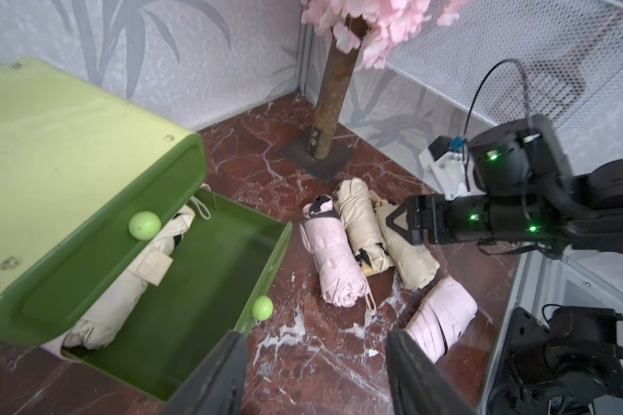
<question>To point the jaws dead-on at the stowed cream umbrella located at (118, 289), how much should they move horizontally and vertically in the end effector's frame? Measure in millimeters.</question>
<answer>191mm left; 88mm down</answer>
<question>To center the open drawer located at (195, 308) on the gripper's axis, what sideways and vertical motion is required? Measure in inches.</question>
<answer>5.4in left; 5.5in down</answer>
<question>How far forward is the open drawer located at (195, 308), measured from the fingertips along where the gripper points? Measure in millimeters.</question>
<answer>138mm</answer>
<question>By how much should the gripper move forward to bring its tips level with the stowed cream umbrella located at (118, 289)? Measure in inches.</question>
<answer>4.5in</answer>
